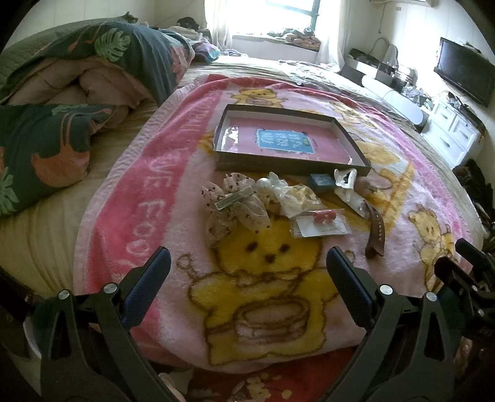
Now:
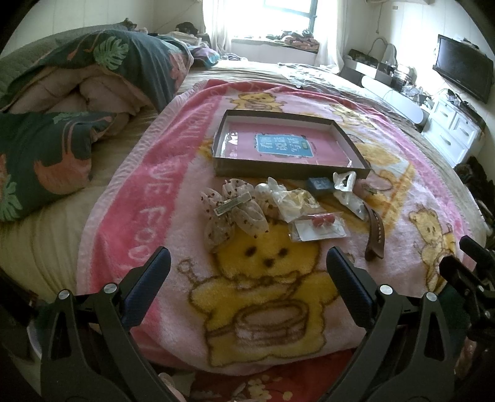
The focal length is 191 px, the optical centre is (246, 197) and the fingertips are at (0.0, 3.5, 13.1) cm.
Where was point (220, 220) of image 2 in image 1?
[221, 215]
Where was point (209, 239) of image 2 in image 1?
[210, 233]
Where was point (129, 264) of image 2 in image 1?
[127, 259]
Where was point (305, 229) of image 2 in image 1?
[306, 225]
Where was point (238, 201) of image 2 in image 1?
[239, 195]
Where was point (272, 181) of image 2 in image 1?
[273, 176]
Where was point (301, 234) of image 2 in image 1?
[302, 230]
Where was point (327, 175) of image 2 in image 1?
[328, 171]
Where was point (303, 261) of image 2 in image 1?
[305, 257]
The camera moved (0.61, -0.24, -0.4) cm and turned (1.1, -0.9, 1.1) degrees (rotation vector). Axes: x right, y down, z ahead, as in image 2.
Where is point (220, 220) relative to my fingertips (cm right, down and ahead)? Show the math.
Same point in image 1: (221, 215)
Lens distortion: small
With the camera's turn undone = (221, 215) rotated by (-1.1, 0.9, -1.1) degrees = (224, 219)
Disparity in x = 224 - 220 = 4 px, too small to triangulate
Estimated depth ≈ 22.4 cm
Right of the camera ≈ -3.2 cm
Down from the camera ≈ 2.8 cm
From the fingertips = (right, down, depth) - fingertips = (-3.2, 2.8, 22.4) - (0.0, 3.5, 13.1) = (-3.2, -0.7, 9.3) cm
Between the fingers? no
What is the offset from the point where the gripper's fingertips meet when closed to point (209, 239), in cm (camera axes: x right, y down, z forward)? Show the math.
Same point in image 1: (210, 233)
Lens distortion: small
With the camera's turn undone = (210, 233) rotated by (-1.1, 0.9, -1.1) degrees = (214, 237)
Disparity in x = 214 - 209 = 5 px, too small to triangulate
Estimated depth ≈ 22.3 cm
Right of the camera ≈ -4.5 cm
Down from the camera ≈ 5.0 cm
From the fingertips = (right, down, depth) - fingertips = (-4.5, 5.0, 22.3) - (0.0, 3.5, 13.1) = (-4.5, 1.5, 9.2) cm
Between the fingers? no
